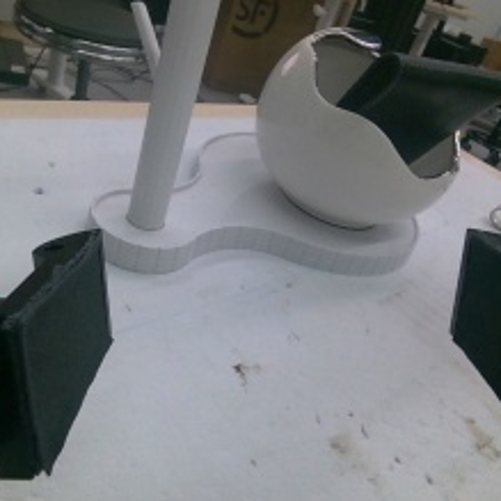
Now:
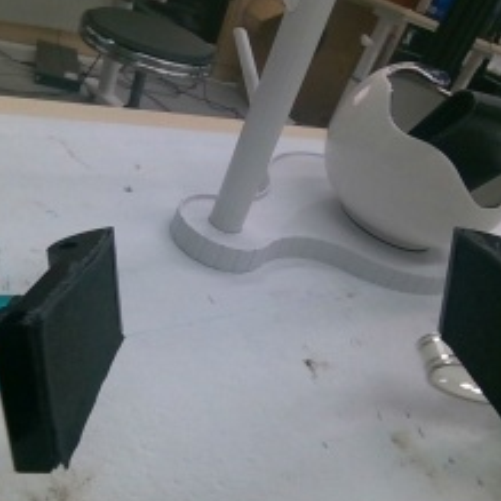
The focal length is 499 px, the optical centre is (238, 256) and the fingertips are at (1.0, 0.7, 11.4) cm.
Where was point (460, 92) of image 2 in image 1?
[386, 55]
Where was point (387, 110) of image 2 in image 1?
[313, 81]
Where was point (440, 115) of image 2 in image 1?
[367, 82]
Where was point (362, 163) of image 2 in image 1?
[292, 140]
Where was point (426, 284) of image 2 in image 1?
[372, 265]
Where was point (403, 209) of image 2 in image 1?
[340, 187]
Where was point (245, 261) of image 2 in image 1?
[168, 260]
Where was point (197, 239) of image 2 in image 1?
[112, 240]
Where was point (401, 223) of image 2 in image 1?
[342, 201]
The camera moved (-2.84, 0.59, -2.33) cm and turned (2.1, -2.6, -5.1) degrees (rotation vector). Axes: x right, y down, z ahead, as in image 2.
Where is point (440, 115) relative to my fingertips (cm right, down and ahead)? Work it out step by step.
In image 1: (367, 82)
Lens distortion: small
Without the rotation = (367, 82) rotated by (-2.1, 2.6, 5.1) degrees = (404, 113)
Disparity in x = 404 − 440 = -36 px
Pixels from centre = 404 − 238 = 166 px
Depth = (focal length × move right − pixels from centre × move ahead) ÷ disparity = (499 × (-2.84) − 166 × (-2.33)) ÷ (-36) = (-1417.16 − (-386.78)) ÷ (-36) = -1030.38 ÷ (-36) = 28.6 cm
Right of the camera = (x − centre x) × depth ÷ focal length = (440 − 238) × 28.6 ÷ 499 = 11.6 cm
Down from the camera = (y − centre y) × depth ÷ focal length = (115 − 256) × 28.6 ÷ 499 = -8.1 cm
Offset = (right, down, depth) − fingertips = (11.6, -8.1, 28.6) − (1.0, 0.7, 11.4) = (10.6, -8.8, 17.2) cm
Would the fingertips close on that exact spot? no
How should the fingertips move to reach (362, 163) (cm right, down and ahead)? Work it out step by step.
In image 1: (292, 140)
Lens distortion: small
Without the rotation = (292, 140) rotated by (-2.1, 2.6, 5.1) degrees = (324, 165)
Disparity in x = 324 − 362 = -38 px
Pixels from centre = 324 − 238 = 86 px
Depth = (focal length × move right − pixels from centre × move ahead) ÷ disparity = (499 × (-2.84) − 86 × (-2.33)) ÷ (-38) = (-1417.16 − (-200.38)) ÷ (-38) = -1216.78 ÷ (-38) = 32.0 cm
Right of the camera = (x − centre x) × depth ÷ focal length = (362 − 238) × 32.0 ÷ 499 = 8.0 cm
Down from the camera = (y − centre y) × depth ÷ focal length = (163 − 256) × 32.0 ÷ 499 = -6.0 cm
Offset = (right, down, depth) − fingertips = (8.0, -6.0, 32.0) − (1.0, 0.7, 11.4) = (7.0, -6.7, 20.6) cm
Would the fingertips close on that exact spot? no
